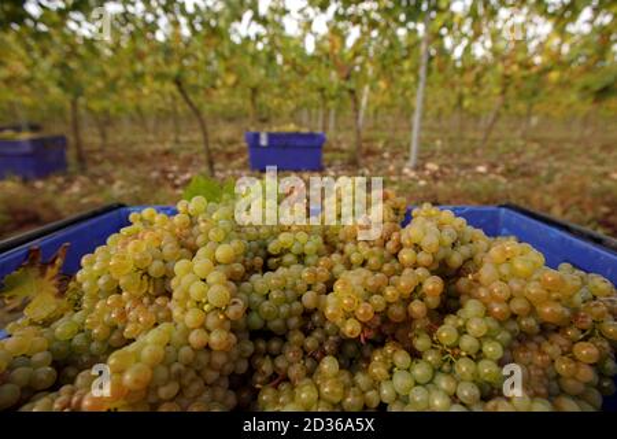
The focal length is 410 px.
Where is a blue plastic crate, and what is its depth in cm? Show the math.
Pixel: (285, 150)
Opposite edges: (248, 148), (321, 151)
Apparent size = √((321 - 248)² + (151 - 148)²) = 73 px
True size ≈ 53.0 cm
Distance from the camera = focal length · true size / apparent size = 410 · 53.0 / 73 = 297.7 cm
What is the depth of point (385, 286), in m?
0.700
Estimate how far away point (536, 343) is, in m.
0.681
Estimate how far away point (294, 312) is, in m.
0.707
